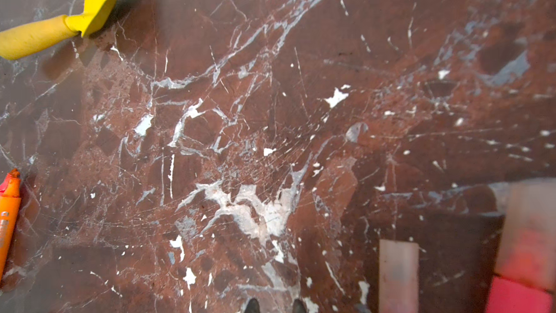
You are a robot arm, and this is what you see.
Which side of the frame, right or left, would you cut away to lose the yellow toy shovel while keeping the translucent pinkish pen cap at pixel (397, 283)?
left
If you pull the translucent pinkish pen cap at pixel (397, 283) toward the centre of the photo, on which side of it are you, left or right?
left
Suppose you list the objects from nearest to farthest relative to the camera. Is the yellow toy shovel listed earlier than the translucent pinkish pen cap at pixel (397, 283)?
no
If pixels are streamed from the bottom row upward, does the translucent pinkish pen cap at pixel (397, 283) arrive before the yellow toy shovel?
yes
